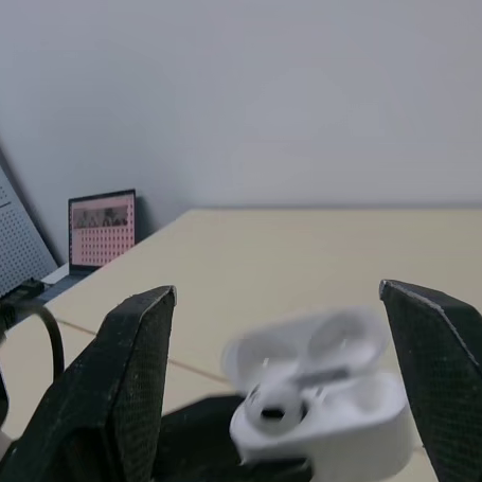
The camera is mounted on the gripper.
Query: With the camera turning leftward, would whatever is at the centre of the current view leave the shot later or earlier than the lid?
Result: Later.
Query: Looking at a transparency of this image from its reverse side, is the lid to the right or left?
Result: Left.
